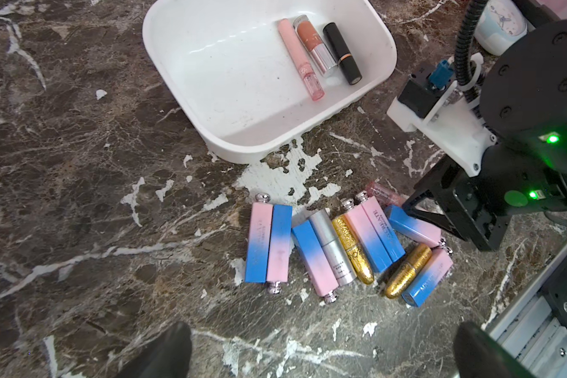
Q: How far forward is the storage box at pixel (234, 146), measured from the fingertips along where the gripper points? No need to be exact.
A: Roughly 16 cm.
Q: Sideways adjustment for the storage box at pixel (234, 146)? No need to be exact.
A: 7 cm left.
